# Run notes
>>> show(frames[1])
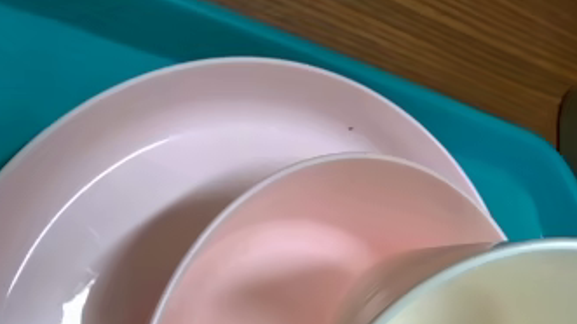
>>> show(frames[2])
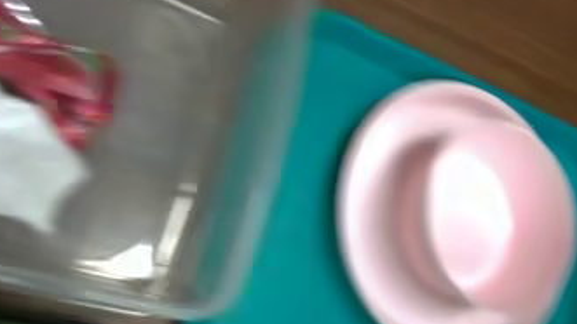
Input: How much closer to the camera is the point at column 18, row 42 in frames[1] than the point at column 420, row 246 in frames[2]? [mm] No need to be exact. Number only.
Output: 191
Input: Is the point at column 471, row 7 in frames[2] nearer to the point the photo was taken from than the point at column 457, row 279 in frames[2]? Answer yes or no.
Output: No
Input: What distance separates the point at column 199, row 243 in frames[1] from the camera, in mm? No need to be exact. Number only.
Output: 151
